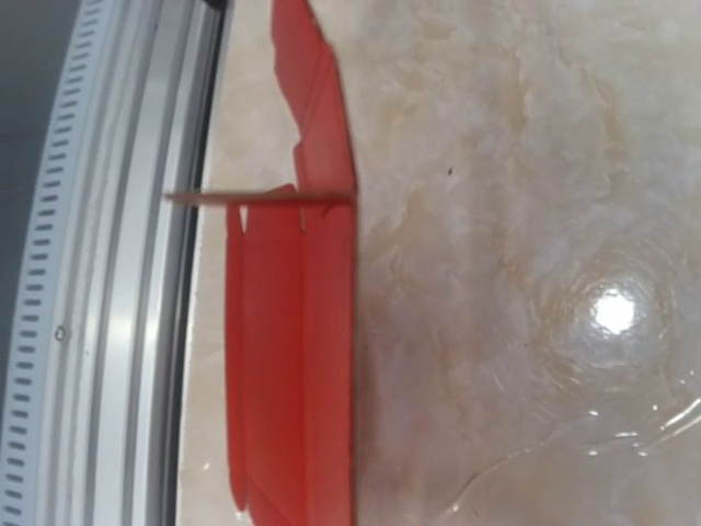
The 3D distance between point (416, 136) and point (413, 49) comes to 0.06 meters.
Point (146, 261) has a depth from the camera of 0.34 meters.
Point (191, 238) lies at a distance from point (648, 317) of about 0.26 meters.
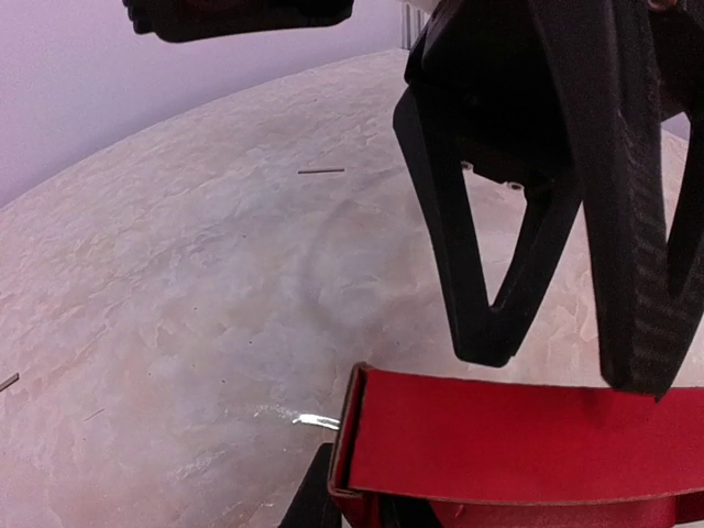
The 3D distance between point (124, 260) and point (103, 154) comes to 0.24 meters.
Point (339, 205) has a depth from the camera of 0.26 meters.
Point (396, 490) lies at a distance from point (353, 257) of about 0.16 meters.
